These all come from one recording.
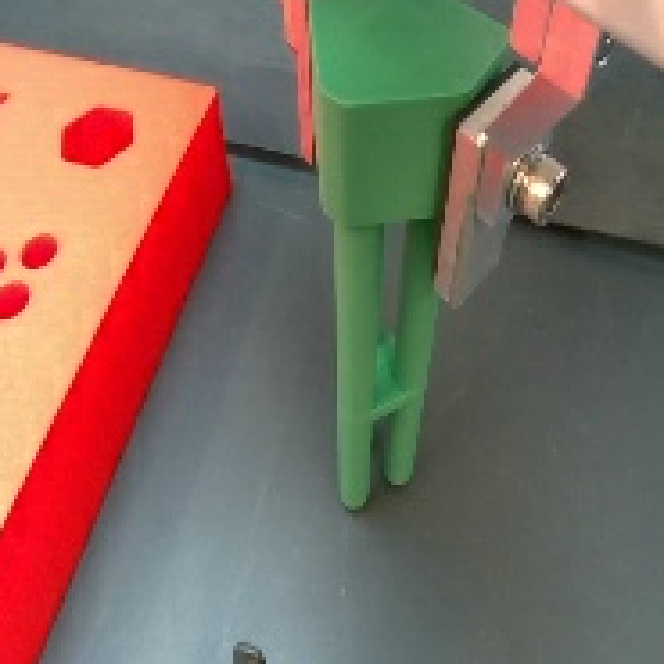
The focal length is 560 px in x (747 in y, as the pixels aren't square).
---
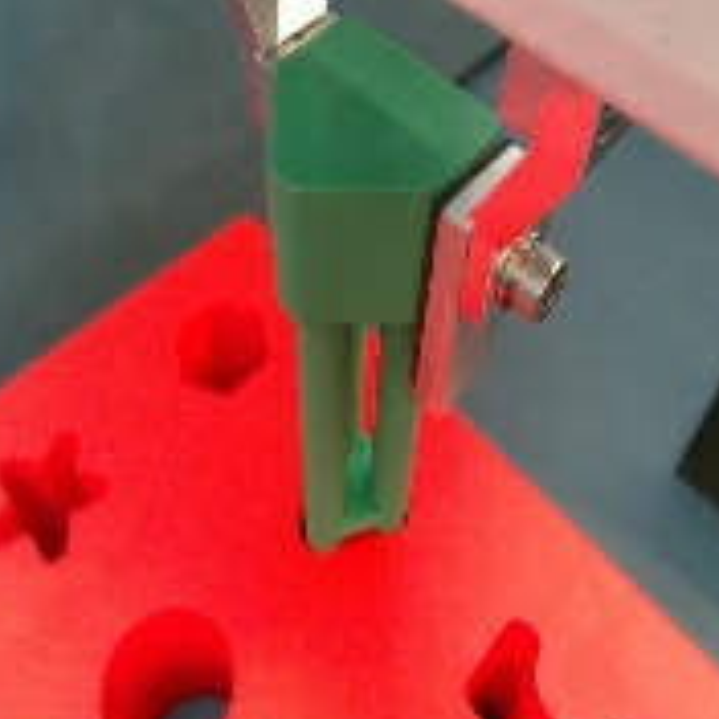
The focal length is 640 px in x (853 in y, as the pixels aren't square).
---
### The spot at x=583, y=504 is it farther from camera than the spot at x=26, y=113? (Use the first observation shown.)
no

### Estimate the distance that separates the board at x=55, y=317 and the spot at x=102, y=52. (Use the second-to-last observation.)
The distance is about 6.9 in.

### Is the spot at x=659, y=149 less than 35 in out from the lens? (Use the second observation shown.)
yes

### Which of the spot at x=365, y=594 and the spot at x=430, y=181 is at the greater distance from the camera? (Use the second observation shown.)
That would be the spot at x=365, y=594.

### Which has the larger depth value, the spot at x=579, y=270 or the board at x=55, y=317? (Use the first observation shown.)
The spot at x=579, y=270 is further.

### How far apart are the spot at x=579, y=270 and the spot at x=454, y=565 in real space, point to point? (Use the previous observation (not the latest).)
Best guess: 5.5 in.

